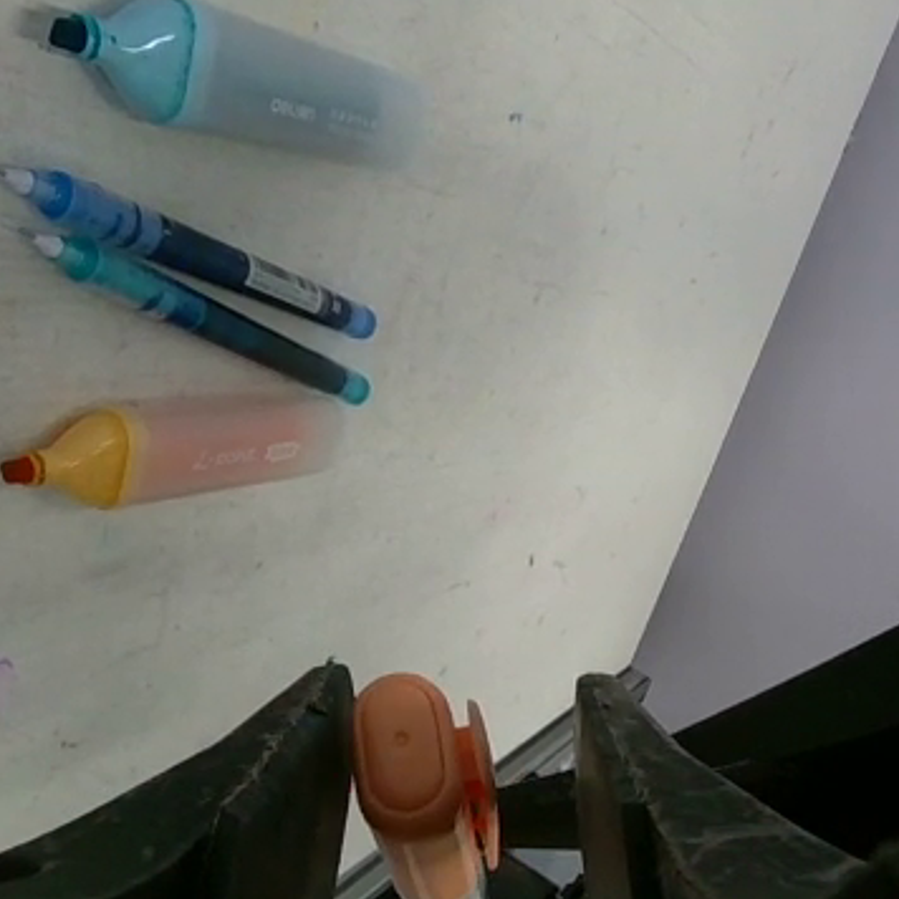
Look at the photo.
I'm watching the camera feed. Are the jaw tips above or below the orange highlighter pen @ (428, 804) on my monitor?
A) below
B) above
B
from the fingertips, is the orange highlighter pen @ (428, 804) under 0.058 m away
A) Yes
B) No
A
